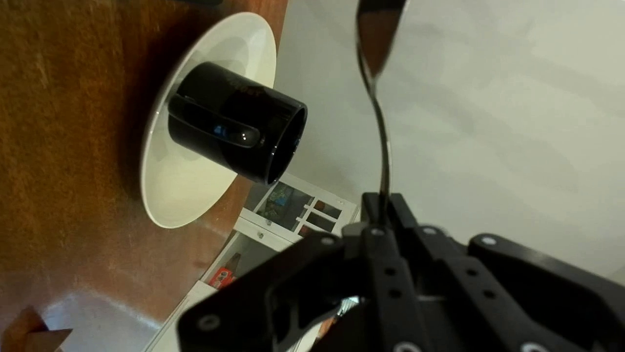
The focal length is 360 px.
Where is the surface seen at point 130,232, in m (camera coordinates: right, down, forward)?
(-0.174, 0.052, 0.337)

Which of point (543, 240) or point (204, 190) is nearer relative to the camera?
point (204, 190)

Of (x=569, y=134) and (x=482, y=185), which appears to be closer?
(x=569, y=134)

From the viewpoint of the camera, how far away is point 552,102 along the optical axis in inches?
63.80

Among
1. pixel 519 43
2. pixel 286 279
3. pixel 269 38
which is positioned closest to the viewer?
pixel 286 279

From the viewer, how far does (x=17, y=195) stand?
208mm

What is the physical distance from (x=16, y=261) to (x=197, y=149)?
142 mm

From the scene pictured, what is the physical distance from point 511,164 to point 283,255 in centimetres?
205.4

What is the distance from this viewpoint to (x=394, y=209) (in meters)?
0.149

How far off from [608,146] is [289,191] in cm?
177.9

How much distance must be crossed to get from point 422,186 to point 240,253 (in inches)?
47.21

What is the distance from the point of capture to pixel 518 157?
72.57 inches

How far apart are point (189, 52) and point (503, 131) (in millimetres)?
1859

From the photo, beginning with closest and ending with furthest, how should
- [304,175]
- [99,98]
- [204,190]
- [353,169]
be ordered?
[99,98] → [204,190] → [353,169] → [304,175]

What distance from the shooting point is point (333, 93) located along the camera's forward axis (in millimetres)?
2028

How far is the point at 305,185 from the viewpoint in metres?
2.590

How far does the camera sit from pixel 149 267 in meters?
0.402

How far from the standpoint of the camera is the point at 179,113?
0.261m

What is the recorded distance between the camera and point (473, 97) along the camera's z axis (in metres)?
1.738

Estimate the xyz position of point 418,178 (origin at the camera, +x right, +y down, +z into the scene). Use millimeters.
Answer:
(623, 6, 2172)

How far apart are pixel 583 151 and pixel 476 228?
0.738 m

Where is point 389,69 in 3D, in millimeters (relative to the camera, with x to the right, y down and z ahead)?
(375, -544, 1805)

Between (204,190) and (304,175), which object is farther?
(304,175)
